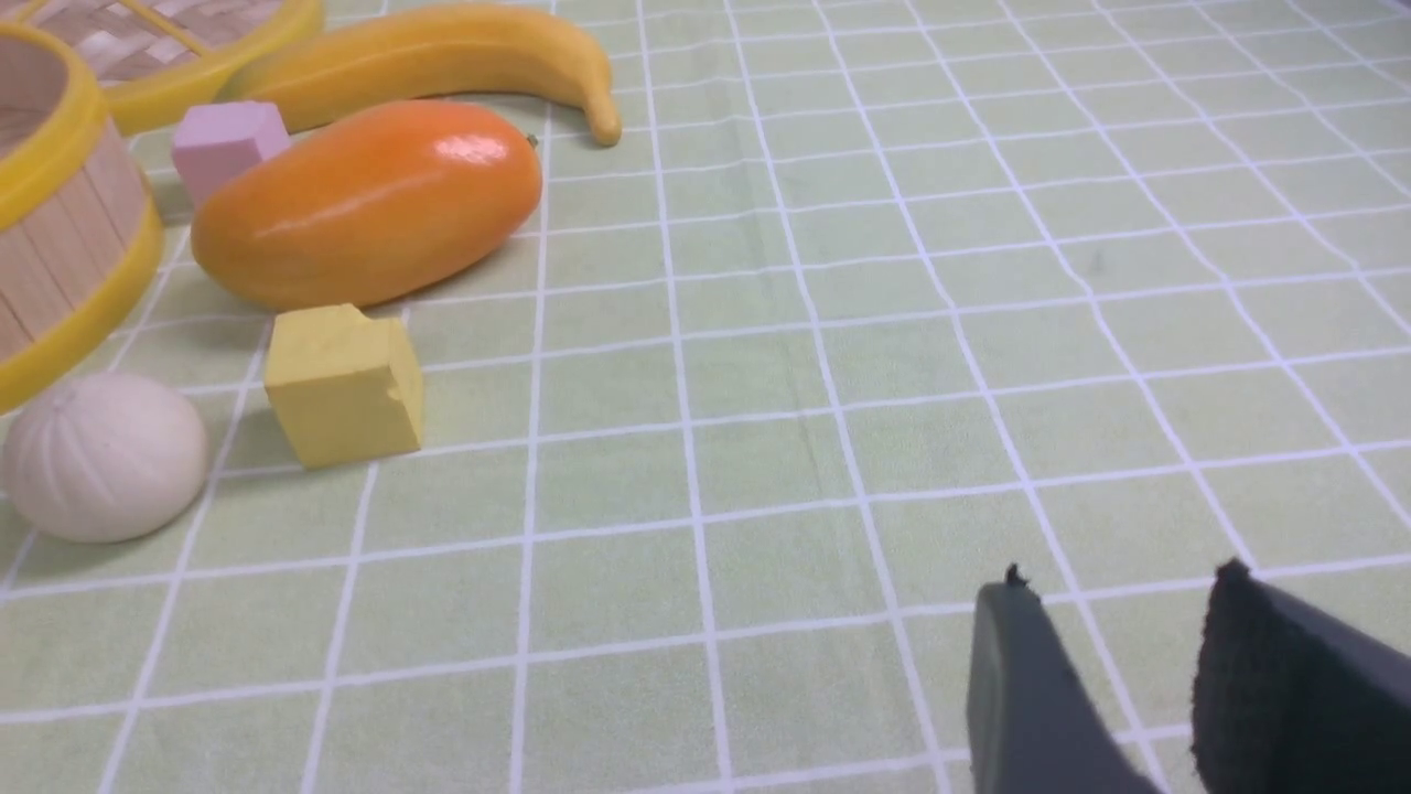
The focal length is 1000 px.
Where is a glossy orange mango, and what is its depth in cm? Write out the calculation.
Position in the image: (399, 194)
Edge pixels: (209, 275), (529, 142)
Apparent span = sqrt((529 - 209)**2 + (275 - 142)**2) = 347 px
Physical span ~ 12.0 cm
Depth = focal length * physical span / apparent span = 1000 * 12.0 / 347 = 34.6 cm
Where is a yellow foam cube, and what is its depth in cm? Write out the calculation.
Position in the image: (345, 389)
Edge pixels: (330, 306), (356, 461)
Apparent span = sqrt((356 - 330)**2 + (461 - 306)**2) = 157 px
Physical span ~ 4.8 cm
Depth = focal length * physical span / apparent span = 1000 * 4.8 / 157 = 30.6 cm
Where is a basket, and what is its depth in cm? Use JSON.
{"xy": [81, 224], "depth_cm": 34.9}
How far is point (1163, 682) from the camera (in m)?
0.245
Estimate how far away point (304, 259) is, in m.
0.341
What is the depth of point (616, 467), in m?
0.304
